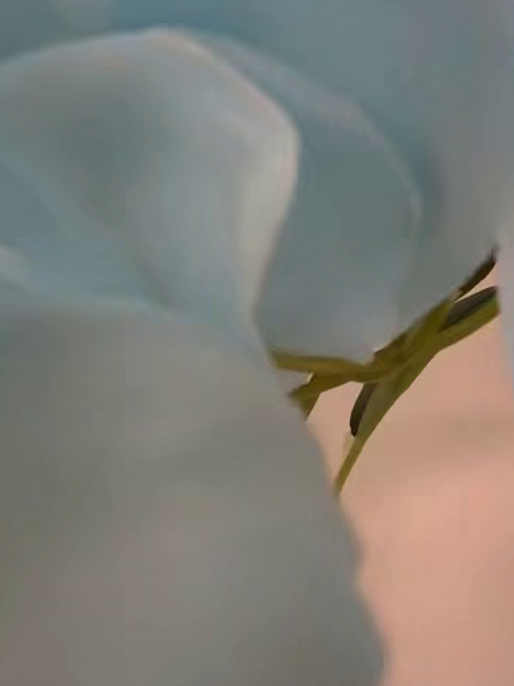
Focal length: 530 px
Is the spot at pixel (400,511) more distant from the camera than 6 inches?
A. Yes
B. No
A.
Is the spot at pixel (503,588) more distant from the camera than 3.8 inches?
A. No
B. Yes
B.
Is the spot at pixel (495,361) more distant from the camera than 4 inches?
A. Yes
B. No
A.
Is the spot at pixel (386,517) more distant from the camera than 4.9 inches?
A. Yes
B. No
A.
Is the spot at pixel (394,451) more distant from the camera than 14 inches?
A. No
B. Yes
A.
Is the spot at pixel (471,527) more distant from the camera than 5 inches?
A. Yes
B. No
A.
